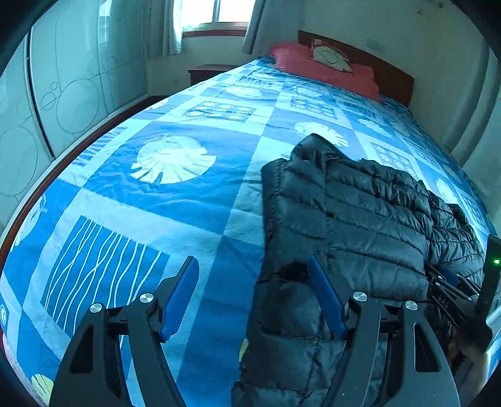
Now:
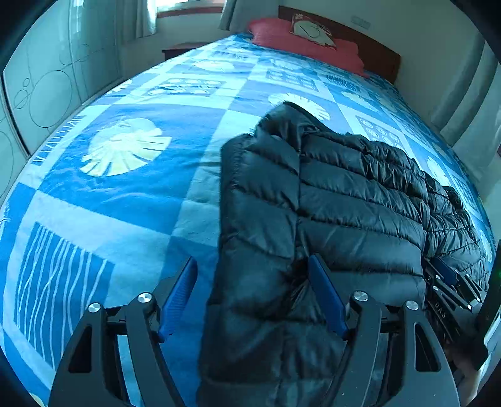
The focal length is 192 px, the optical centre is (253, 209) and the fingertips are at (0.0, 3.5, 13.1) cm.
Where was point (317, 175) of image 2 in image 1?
[338, 192]
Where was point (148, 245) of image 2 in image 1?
[202, 242]
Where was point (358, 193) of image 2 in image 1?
[368, 207]
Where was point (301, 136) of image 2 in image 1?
[325, 161]
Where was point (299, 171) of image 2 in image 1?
[324, 187]
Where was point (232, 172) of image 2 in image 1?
[274, 187]
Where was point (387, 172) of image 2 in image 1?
[393, 192]
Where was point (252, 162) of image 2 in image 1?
[290, 179]
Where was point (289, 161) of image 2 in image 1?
[317, 180]
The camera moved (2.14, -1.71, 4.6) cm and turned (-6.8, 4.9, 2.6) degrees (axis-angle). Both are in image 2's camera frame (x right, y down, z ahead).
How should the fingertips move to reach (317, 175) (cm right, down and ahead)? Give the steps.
Same point in image 1: (338, 192)
Lens distortion: small
With the camera's turn undone = (338, 192) rotated by (6.8, -4.9, -2.6) degrees = (319, 166)
Disparity in y = 166 - 175 = -9 px, too small to triangulate
Estimated depth ≈ 14.9 cm
Right of the camera ≈ 5.2 cm
Down from the camera ≈ -2.8 cm
From the fingertips = (right, down, depth) - fingertips = (5.2, -2.8, 14.9) - (0.0, 3.5, 13.1) = (5.2, -6.3, 1.8) cm
Is that point where the fingertips would close? no
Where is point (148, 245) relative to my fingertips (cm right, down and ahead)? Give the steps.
Same point in image 1: (202, 242)
Lens distortion: too large to triangulate
Estimated depth ≈ 14.5 cm
Right of the camera ≈ -9.0 cm
Down from the camera ≈ 3.1 cm
From the fingertips = (right, down, depth) - fingertips = (-9.0, 3.1, 14.5) - (0.0, 3.5, 13.1) = (-9.0, -0.4, 1.4) cm
Is that point where the fingertips would close? no
